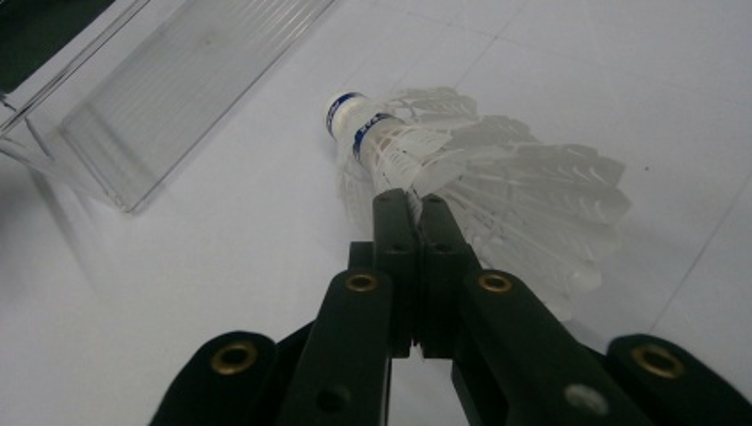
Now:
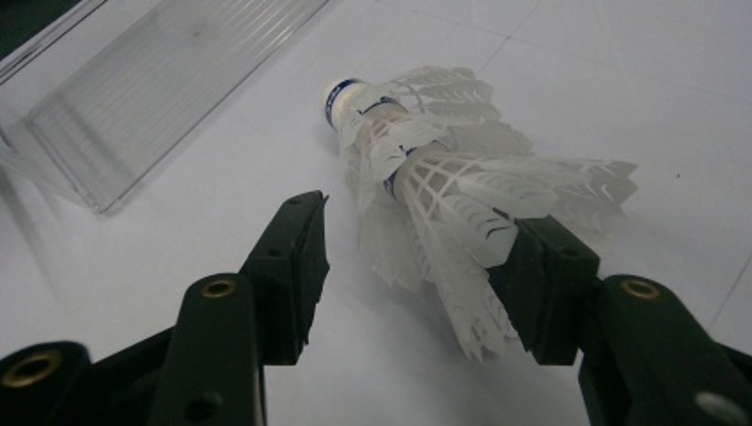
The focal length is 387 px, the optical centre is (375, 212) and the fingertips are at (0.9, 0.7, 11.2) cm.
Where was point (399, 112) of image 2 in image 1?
[398, 125]
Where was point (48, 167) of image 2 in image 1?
[81, 172]
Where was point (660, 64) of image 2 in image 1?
[640, 61]
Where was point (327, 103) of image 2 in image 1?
[328, 117]
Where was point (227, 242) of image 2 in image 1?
[240, 237]
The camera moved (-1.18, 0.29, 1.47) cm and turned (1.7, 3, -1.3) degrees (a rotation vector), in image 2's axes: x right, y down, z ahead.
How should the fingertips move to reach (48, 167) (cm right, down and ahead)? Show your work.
Same point in image 1: (81, 172)
Lens distortion: small
With the camera's turn undone = (81, 172) rotated by (-1.7, -3, 1.3) degrees = (50, 175)
Shift in y = 175 - 167 = 8 px, too small to triangulate
Depth by eye ≈ 24.6 cm
Right of the camera ≈ -21.0 cm
Down from the camera ≈ -2.9 cm
Offset = (right, down, depth) - fingertips = (-21.0, -2.9, 24.6) - (0.9, 0.7, 11.2) = (-21.9, -3.6, 13.4) cm
Between the fingers? no
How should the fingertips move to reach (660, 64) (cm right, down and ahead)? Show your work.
Same point in image 1: (640, 61)
Lens distortion: small
With the camera's turn undone = (640, 61) rotated by (-1.7, -3, 1.3) degrees = (612, 84)
Shift in x = 612 - 660 = -48 px
Pixels from centre = 612 - 375 = 237 px
Depth = (focal length × move right - pixels from centre × move ahead) / shift = (387 × (-1.18) - 237 × 1.47) / (-48) = (-456.66 - 348.39) / (-48) = -805.05 / (-48) = 16.8 cm
Right of the camera = (x - centre x) × depth / focal length = (660 - 375) × 16.8 / 387 = 12.4 cm
Down from the camera = (y - centre y) × depth / focal length = (64 - 212) × 16.8 / 387 = -6.4 cm
Offset = (right, down, depth) - fingertips = (12.4, -6.4, 16.8) - (0.9, 0.7, 11.2) = (11.5, -7.1, 5.6) cm
Between the fingers? no
